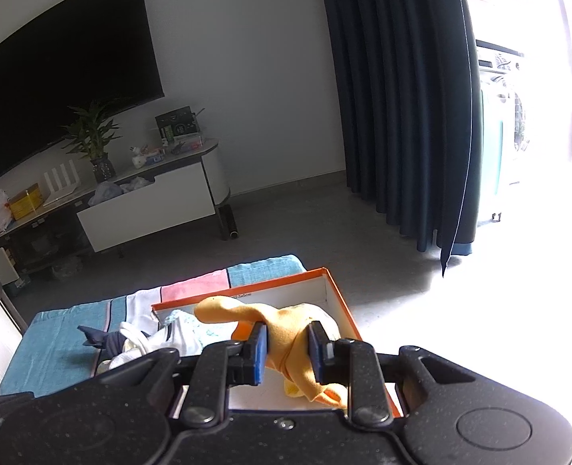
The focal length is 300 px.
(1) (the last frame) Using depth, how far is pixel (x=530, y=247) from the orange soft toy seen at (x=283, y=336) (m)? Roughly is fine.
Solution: 1.3
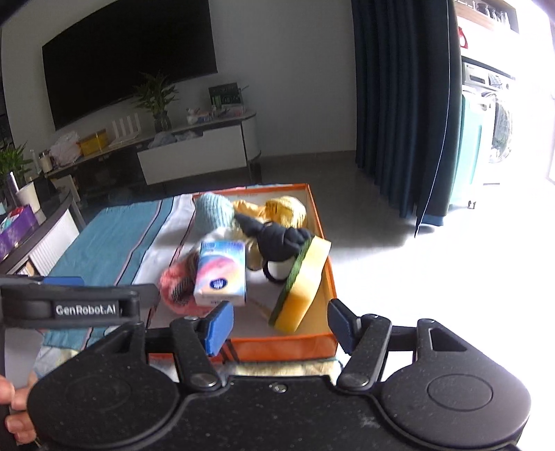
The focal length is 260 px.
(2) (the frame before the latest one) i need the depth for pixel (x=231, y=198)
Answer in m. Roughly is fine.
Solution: 1.6
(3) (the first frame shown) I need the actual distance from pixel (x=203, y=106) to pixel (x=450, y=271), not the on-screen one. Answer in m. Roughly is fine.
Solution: 1.3
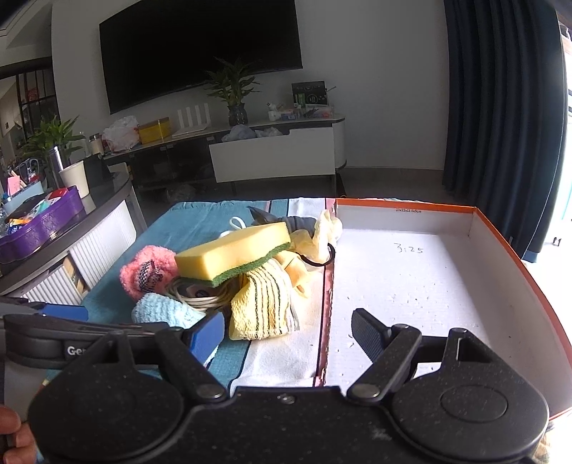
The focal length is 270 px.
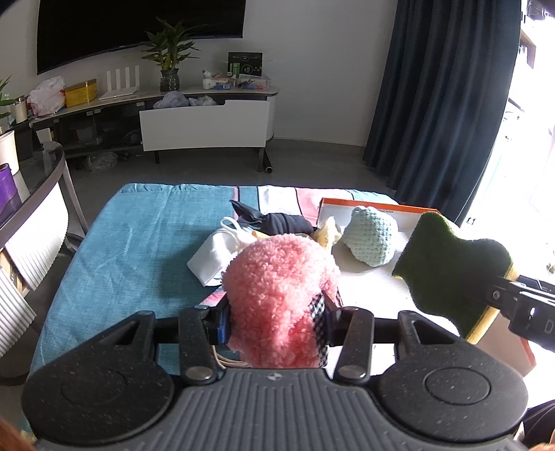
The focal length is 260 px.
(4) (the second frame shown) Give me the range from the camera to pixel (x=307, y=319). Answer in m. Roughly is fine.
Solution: 0.3
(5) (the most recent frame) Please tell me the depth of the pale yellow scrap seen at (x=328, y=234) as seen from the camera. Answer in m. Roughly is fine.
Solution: 0.3
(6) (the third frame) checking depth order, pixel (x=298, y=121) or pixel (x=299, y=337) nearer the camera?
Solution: pixel (x=299, y=337)
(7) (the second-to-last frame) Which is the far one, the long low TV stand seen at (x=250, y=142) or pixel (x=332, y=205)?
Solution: long low TV stand seen at (x=250, y=142)
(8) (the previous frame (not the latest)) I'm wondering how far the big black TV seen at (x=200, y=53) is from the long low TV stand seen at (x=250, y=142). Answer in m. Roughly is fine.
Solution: 0.7
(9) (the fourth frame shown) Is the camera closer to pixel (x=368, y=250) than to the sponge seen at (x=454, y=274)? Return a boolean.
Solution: false
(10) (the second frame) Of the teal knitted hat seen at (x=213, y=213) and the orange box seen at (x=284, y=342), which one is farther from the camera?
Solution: teal knitted hat
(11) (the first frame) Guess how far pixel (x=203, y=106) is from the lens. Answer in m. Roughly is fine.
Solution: 1.4
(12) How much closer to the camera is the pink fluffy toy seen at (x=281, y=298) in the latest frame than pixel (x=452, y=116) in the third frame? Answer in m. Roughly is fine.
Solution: 1.1
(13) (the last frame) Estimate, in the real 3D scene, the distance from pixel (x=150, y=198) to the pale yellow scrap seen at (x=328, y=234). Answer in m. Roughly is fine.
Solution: 0.3
